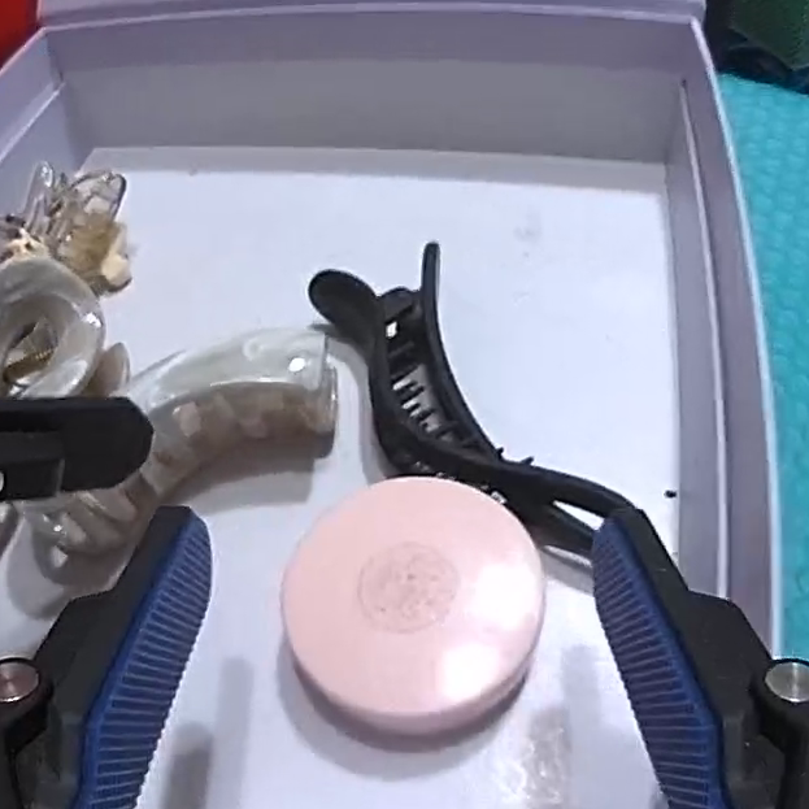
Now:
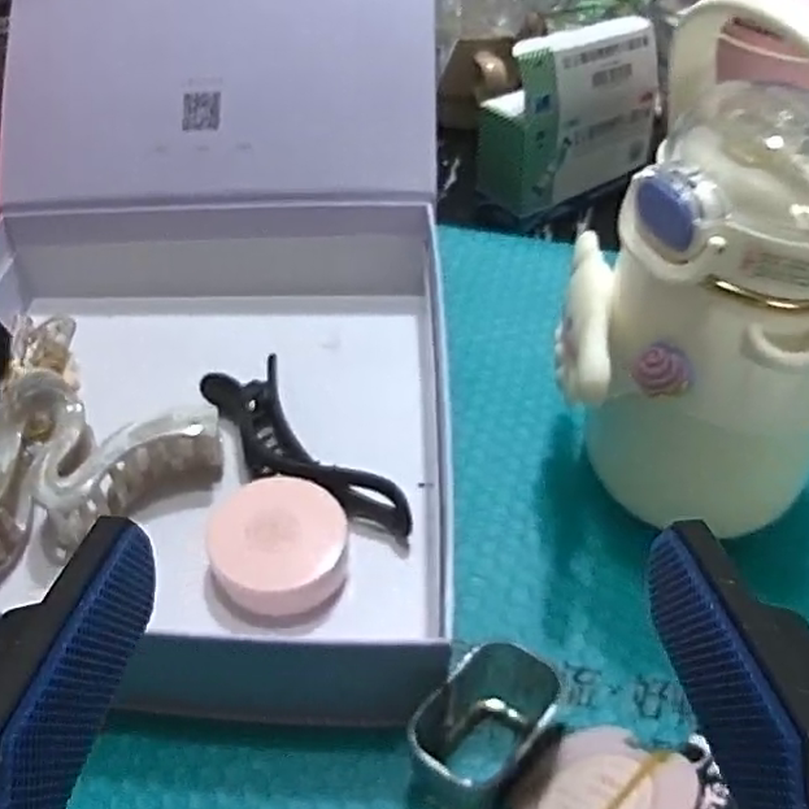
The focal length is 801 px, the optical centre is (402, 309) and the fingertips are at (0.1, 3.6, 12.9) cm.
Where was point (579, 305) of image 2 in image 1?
out of view
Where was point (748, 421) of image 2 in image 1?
out of view
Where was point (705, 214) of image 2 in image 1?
out of view
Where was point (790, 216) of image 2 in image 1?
out of view
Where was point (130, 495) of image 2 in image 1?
[170, 475]
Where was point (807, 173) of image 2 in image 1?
out of view
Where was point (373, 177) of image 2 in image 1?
out of view
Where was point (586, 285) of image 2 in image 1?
out of view
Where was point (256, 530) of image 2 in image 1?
[377, 584]
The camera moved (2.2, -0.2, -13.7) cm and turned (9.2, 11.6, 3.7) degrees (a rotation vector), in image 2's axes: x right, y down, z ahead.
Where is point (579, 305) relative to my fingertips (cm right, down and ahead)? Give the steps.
Same point in image 1: out of view, so can't triangulate
Estimated depth ~ 26.4 cm
Right of the camera ~ 6.0 cm
Down from the camera ~ -0.1 cm
Offset = (right, down, depth) - fingertips = (6.0, -0.1, 26.4) - (0.1, 3.6, 12.9) = (5.9, -3.7, 13.5) cm
Between the fingers? no
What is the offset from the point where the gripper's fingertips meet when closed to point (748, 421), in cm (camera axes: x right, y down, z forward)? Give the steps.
Same point in image 1: out of view, so can't triangulate
Estimated depth ~ 23.1 cm
Right of the camera ~ 10.8 cm
Down from the camera ~ 3.5 cm
Offset = (right, down, depth) - fingertips = (10.8, 3.5, 23.1) - (0.1, 3.6, 12.9) = (10.7, -0.1, 10.2) cm
Between the fingers? no
